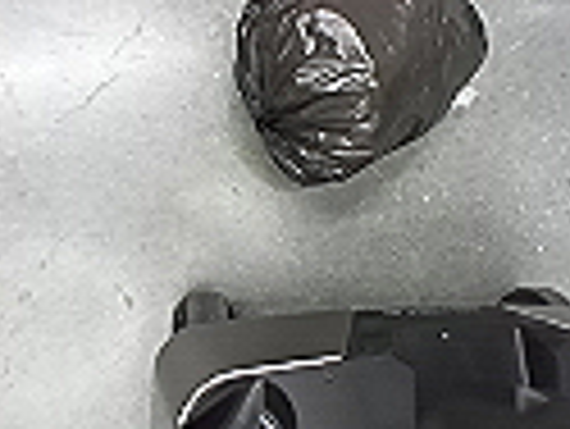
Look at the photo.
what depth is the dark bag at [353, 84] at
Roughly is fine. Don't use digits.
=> Four hundred forty-seven millimetres.
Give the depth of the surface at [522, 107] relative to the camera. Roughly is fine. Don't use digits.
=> Eight hundred six millimetres.
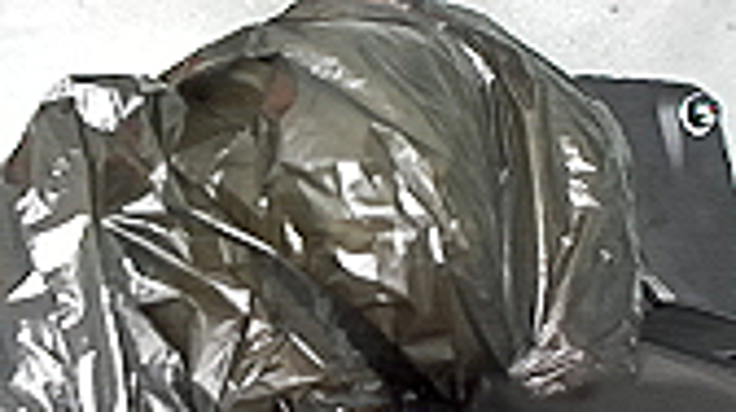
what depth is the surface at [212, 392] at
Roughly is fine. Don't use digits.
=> One hundred thirty millimetres.
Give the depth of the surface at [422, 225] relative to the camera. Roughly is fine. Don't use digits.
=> One hundred twenty-two millimetres.
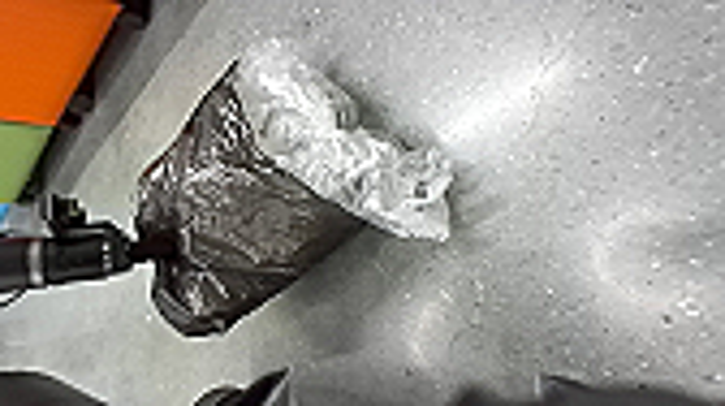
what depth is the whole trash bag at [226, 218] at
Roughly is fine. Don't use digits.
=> Four hundred sixty-one millimetres.
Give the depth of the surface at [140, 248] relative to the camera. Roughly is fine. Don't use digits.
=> Five hundred ten millimetres.
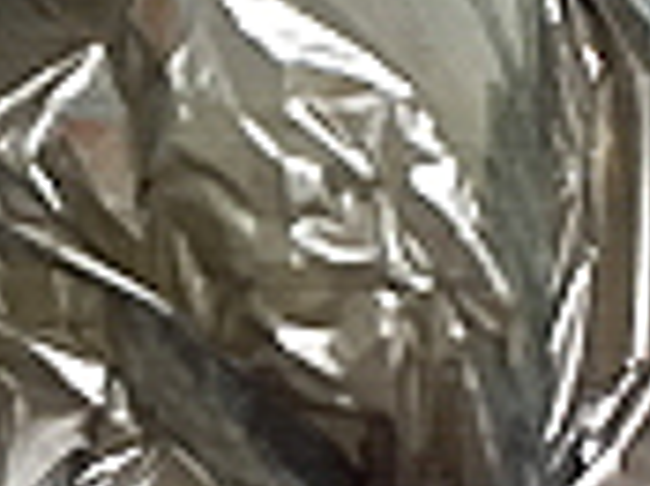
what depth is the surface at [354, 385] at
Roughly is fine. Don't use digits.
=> One hundred twenty-one millimetres.
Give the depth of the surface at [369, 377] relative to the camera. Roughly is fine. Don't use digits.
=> One hundred twenty millimetres.
